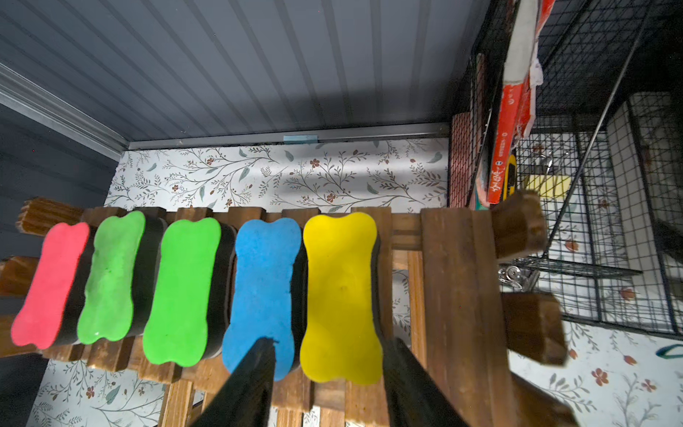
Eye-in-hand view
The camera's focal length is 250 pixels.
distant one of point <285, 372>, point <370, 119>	Point <370, 119>.
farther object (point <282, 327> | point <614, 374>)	Point <614, 374>.
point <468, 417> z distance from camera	11.3 centimeters.
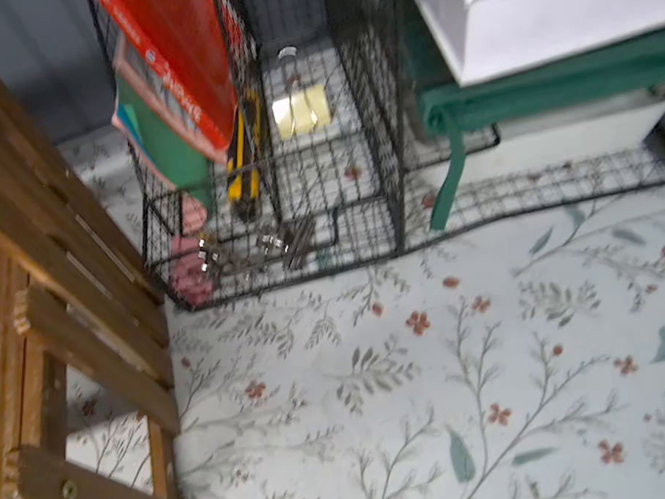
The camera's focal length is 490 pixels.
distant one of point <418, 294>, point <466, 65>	Point <418, 294>.
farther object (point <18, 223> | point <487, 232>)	Point <487, 232>.
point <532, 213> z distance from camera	41.2 centimeters.
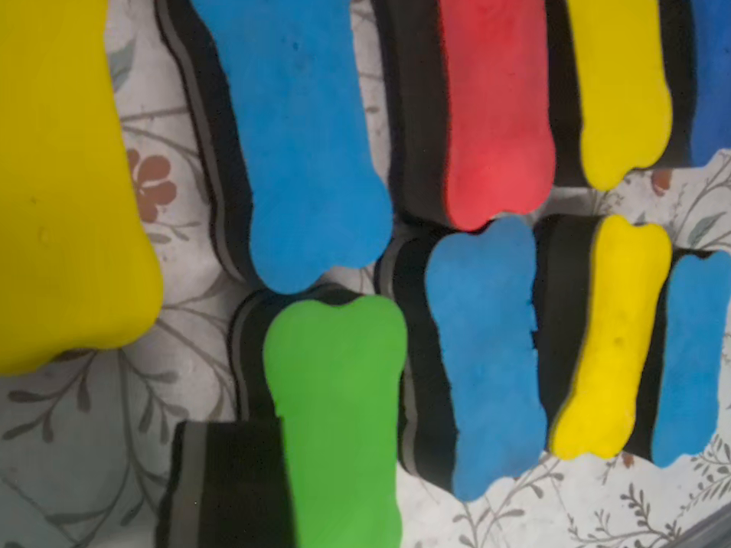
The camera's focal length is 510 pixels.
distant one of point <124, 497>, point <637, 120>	Point <637, 120>.
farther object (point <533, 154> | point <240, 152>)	Point <533, 154>.
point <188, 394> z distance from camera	11.7 centimeters.
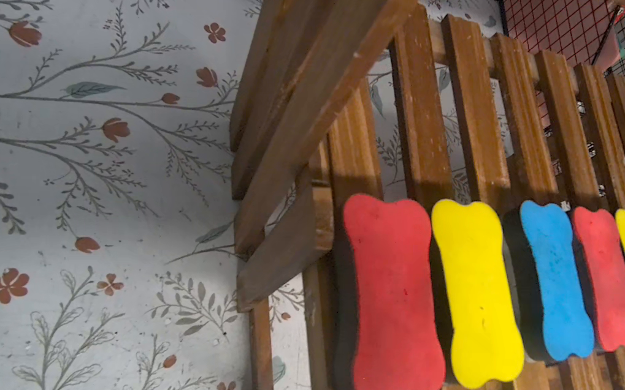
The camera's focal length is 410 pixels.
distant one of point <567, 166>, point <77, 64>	Point <77, 64>.
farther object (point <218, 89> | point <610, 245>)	Point <218, 89>.
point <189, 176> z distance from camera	30.8 centimeters.
